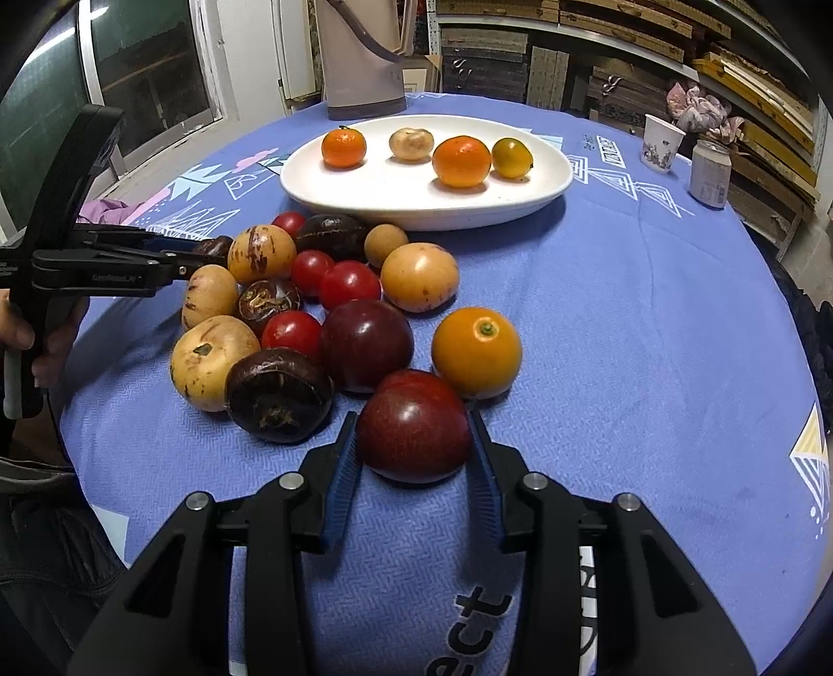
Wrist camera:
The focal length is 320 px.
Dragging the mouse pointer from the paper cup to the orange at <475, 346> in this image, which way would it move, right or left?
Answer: Left.
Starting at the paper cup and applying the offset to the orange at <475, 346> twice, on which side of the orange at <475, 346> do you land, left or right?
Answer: Left.
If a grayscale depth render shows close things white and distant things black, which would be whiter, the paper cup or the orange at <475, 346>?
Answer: The orange.
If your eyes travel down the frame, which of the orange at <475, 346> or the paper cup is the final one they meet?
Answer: The orange.
